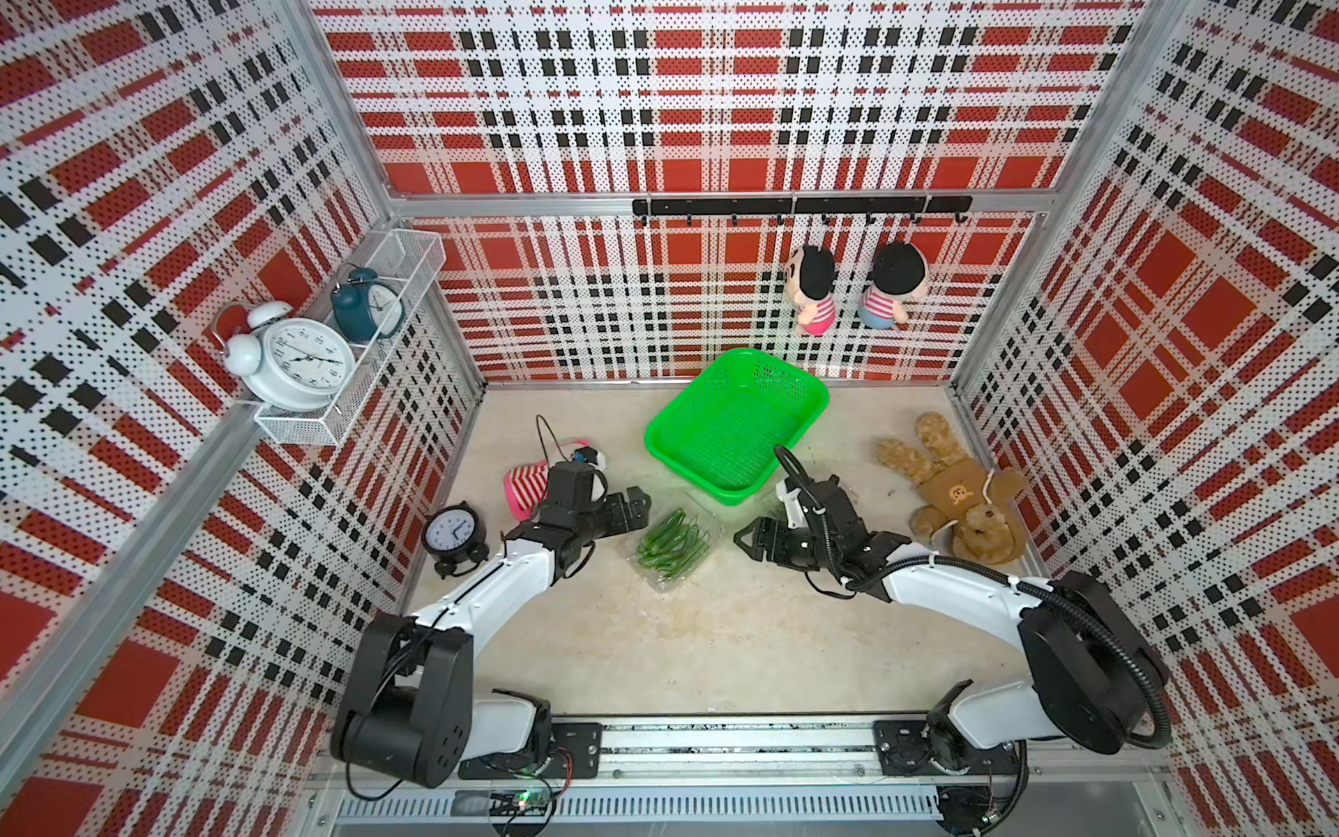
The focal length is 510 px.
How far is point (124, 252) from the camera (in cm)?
51.1
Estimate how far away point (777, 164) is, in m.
0.88
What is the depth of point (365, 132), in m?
0.83
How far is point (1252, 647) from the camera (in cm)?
62.2
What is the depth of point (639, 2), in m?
0.71
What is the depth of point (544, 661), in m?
0.85
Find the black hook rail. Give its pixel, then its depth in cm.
(868, 206), 89.6 cm
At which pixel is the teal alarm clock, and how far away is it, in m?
(365, 308), 0.723 m
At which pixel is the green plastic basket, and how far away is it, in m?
(730, 432), 1.139 m
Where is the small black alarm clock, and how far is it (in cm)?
(454, 537), 95.4 cm
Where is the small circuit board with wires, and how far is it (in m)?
(512, 801), 0.710 m
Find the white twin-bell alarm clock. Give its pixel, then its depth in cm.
(285, 363), 62.3 cm
